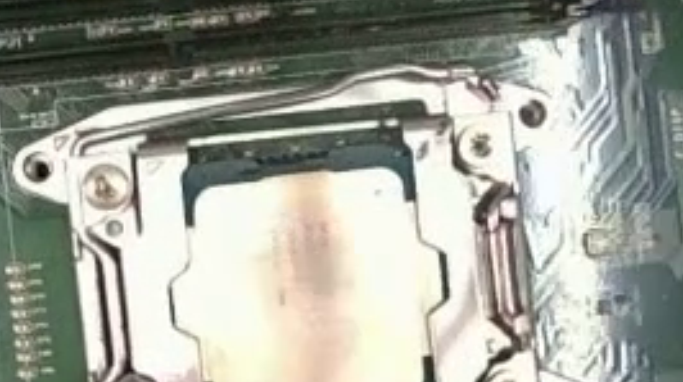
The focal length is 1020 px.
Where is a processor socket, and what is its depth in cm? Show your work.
Position in the image: (301, 260)
Edges: (83, 317), (523, 256)
Size in pixels = √((523 - 83)² + (317 - 256)²) = 444 px
Physical size ≈ 8.3 cm
Depth = focal length × physical size / size in pixels = 1020 × 8.3 / 444 = 19.1 cm
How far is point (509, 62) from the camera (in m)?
0.197
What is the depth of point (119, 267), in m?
0.188
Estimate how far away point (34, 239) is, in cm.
19.2
